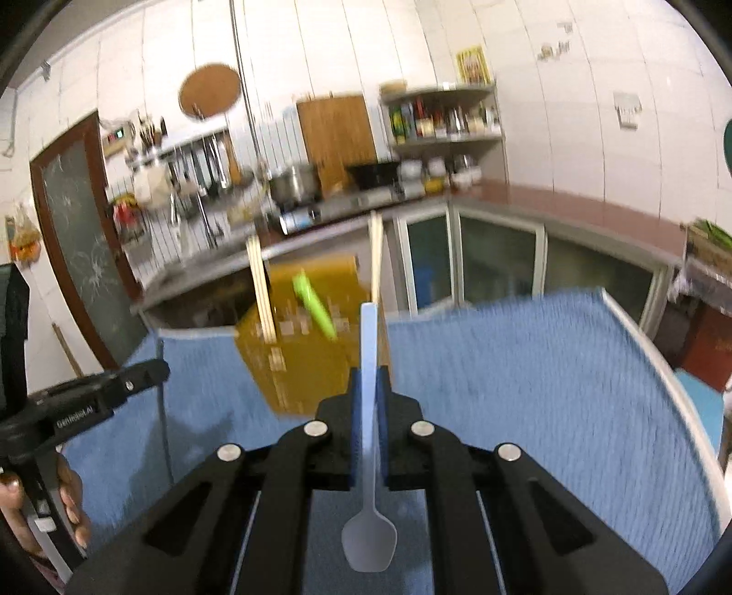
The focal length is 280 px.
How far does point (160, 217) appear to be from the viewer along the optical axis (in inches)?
47.63

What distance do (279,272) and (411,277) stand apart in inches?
43.84

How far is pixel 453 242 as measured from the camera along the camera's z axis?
4.530 feet

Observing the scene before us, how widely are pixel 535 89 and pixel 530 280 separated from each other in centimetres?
108.1

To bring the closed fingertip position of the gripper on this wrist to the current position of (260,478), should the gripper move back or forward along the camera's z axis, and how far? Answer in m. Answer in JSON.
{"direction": "back", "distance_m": 0.071}

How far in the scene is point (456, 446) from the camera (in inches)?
2.53

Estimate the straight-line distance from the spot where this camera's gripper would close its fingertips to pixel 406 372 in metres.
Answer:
0.247

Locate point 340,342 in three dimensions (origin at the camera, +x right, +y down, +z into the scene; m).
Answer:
(-0.023, 0.037, 0.249)

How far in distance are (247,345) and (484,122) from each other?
1.722m

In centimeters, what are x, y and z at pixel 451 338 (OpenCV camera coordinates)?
(12.6, 5.6, 40.5)

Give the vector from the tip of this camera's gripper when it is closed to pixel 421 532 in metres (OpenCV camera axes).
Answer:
(0.046, 0.165, 0.050)

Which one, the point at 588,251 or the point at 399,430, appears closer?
the point at 399,430

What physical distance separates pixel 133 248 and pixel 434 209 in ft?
5.483

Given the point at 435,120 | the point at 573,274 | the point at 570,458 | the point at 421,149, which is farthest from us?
the point at 421,149

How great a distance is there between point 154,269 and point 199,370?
1.307 meters

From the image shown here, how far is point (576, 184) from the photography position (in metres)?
1.076

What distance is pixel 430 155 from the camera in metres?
1.682

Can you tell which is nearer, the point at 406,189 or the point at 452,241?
the point at 406,189

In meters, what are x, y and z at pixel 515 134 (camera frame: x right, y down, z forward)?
(0.877, -0.975, 1.274)

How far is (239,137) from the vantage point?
1.239m

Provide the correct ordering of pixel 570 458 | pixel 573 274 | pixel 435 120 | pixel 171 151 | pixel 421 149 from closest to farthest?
pixel 570 458 → pixel 573 274 → pixel 171 151 → pixel 435 120 → pixel 421 149

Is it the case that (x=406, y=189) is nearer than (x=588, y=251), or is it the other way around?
(x=588, y=251)

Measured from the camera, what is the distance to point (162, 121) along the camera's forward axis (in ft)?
3.245

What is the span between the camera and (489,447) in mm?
241

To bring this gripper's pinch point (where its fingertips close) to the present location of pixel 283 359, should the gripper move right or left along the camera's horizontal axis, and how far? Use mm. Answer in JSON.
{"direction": "left", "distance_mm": 85}

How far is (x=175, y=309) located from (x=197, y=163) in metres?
0.786

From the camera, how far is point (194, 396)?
37.4cm
